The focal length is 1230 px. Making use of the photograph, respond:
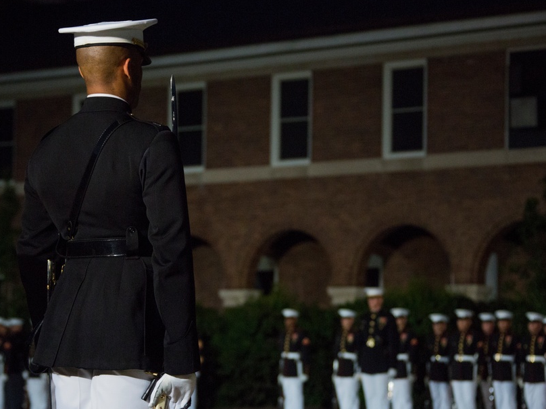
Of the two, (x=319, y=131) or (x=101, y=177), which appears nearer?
(x=101, y=177)

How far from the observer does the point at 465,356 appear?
19.9m

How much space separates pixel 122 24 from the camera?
4395mm

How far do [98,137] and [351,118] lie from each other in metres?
21.9

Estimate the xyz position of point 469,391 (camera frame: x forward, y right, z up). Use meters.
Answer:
(19.61, 3.11, -2.97)

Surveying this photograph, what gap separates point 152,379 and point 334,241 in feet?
72.1

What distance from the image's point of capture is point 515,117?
24266 mm

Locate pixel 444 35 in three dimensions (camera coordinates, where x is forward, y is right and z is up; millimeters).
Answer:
(24824, 3451, 3397)

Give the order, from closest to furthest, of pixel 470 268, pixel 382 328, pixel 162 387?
pixel 162 387 → pixel 382 328 → pixel 470 268

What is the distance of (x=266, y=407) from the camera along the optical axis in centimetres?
2347

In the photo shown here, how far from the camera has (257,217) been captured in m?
27.2

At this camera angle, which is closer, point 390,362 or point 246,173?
point 390,362

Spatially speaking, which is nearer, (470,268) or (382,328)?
(382,328)

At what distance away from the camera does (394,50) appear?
25654 mm

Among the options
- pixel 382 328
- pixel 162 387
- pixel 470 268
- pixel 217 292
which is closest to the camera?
pixel 162 387

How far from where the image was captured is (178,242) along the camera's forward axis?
13.6 ft

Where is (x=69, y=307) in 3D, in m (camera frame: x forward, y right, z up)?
(4.34, -0.72, -0.36)

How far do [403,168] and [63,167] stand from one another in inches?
834

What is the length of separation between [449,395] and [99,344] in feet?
54.4

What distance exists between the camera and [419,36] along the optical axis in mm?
25036

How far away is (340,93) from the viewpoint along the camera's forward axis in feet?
86.3

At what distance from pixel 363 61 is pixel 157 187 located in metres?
22.2

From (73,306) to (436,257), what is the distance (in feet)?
73.7
